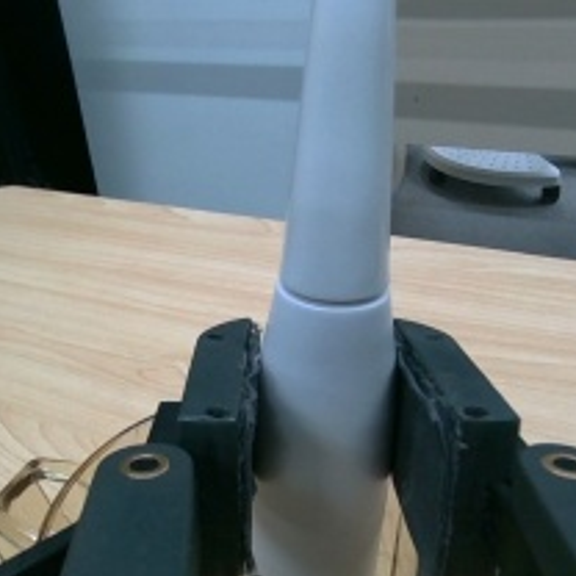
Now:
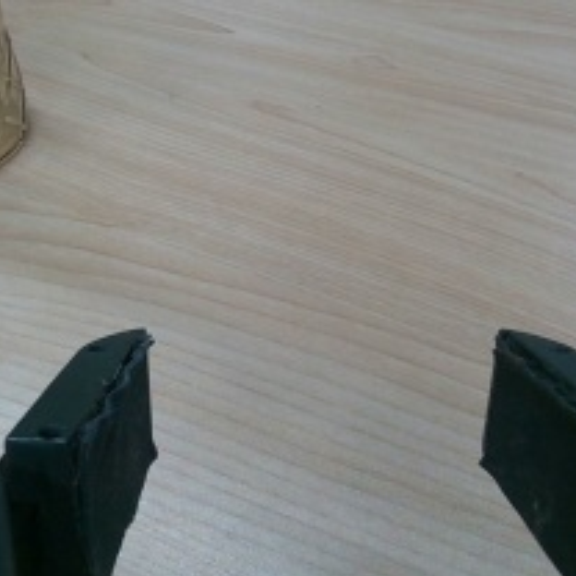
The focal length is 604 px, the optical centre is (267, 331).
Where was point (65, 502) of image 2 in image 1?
on the gripper
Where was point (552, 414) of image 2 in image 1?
on the gripper
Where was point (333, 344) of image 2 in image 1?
out of view
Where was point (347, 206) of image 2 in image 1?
out of view
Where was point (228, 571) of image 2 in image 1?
out of view
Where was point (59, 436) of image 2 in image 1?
on the gripper
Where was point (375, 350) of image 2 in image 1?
out of view
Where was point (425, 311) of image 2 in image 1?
out of view
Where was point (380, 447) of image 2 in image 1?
out of view
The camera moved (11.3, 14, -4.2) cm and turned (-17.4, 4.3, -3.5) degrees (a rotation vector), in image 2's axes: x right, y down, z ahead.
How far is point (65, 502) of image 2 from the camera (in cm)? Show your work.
Same point in image 1: it moves with the camera, so can't triangulate
Depth ≈ 6.9 cm
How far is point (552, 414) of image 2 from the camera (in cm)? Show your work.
Same point in image 1: it moves with the camera, so can't triangulate
Depth ≈ 8.2 cm
